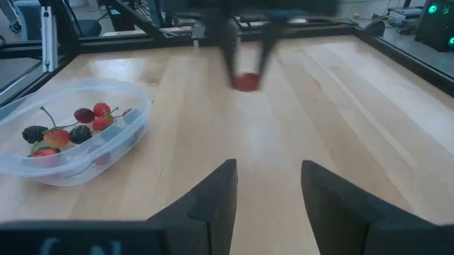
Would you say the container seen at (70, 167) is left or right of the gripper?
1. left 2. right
1
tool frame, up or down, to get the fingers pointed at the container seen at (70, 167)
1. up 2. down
2
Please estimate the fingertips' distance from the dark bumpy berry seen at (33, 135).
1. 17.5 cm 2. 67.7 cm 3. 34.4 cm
3
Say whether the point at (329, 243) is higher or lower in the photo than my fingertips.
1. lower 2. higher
1
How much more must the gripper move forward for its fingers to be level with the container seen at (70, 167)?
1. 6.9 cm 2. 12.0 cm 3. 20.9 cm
2
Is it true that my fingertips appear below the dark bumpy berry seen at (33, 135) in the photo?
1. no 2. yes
2
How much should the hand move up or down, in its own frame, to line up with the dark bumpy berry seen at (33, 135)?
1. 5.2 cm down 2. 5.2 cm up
1
